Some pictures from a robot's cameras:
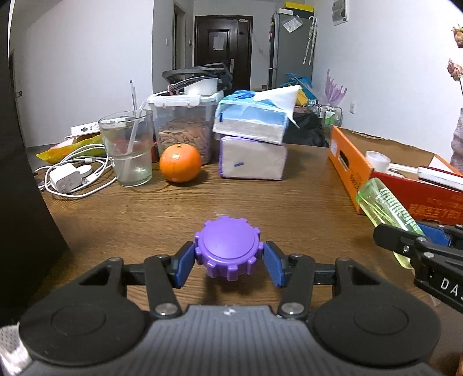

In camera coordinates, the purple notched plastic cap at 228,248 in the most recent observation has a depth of 145 mm.
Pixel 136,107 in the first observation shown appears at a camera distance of 2290 mm.
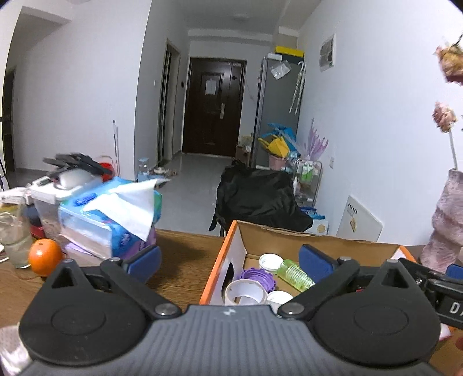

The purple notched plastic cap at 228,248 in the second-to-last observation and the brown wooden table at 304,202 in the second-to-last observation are 183 mm apart.
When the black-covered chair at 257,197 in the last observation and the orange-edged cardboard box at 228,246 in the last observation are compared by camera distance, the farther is the black-covered chair.
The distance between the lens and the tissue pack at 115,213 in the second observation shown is 238 mm.
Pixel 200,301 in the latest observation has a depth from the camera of 187 mm.
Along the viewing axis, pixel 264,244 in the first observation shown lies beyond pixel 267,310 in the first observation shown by 87 mm.
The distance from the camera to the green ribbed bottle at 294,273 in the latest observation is 308 mm.
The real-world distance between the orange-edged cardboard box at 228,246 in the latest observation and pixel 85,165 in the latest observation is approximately 245 mm.
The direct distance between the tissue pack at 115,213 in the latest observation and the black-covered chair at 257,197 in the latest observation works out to 1187 mm.
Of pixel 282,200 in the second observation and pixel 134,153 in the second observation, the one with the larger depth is pixel 134,153 in the second observation.
